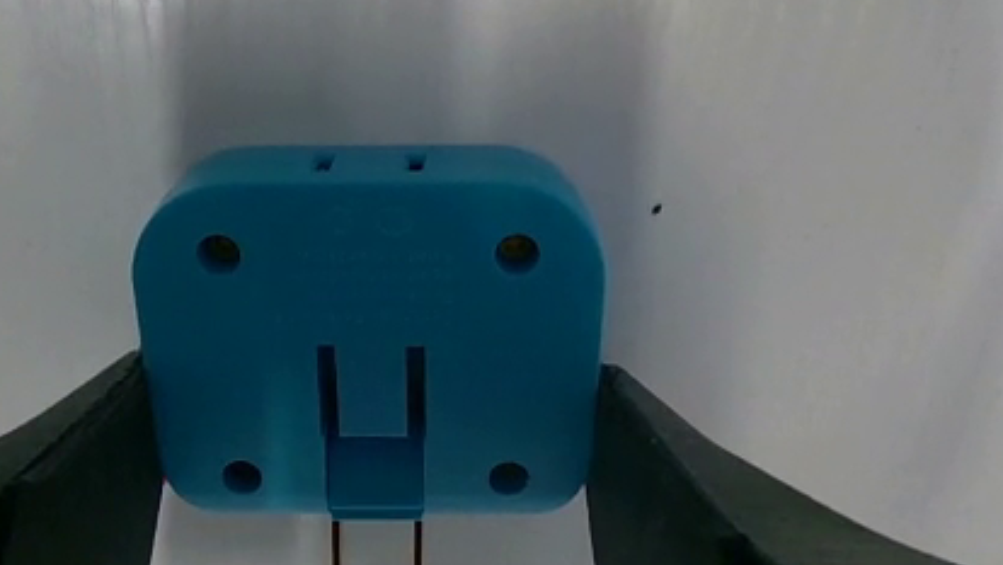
The blue plastic plug is approximately 0.06 meters in width.
